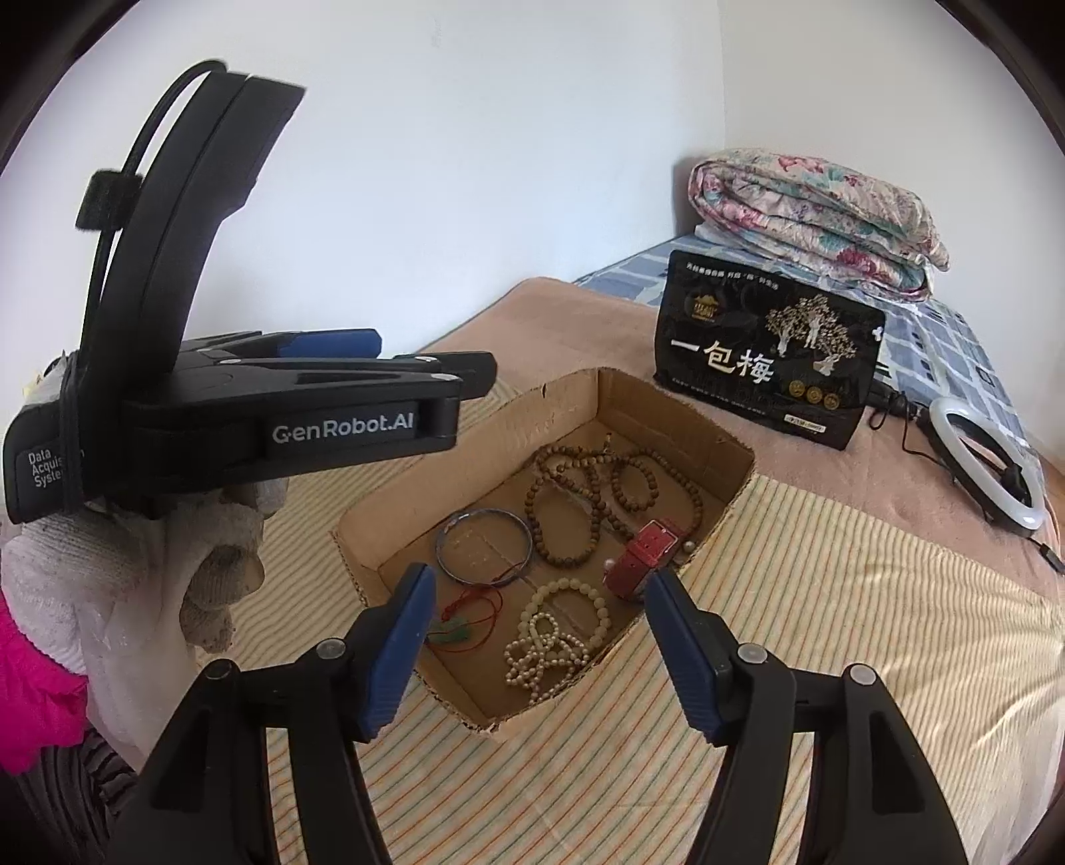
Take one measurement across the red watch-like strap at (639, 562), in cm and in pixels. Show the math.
Physical size ≈ 5.1 cm
Opposite edges: (612, 592), (671, 528)
Size in pixels = √((671 - 612)² + (592 - 528)²) = 87 px
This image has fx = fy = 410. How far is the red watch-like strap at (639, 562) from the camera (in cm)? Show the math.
Distance from the camera = focal length · physical size / size in pixels = 410 · 5.1 / 87 = 24.0 cm
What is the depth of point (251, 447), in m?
0.070
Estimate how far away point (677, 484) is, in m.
0.324
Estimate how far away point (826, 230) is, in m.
0.728
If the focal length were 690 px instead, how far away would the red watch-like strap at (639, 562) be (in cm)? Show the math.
Distance from the camera = focal length · physical size / size in pixels = 690 · 5.1 / 87 = 40.4 cm
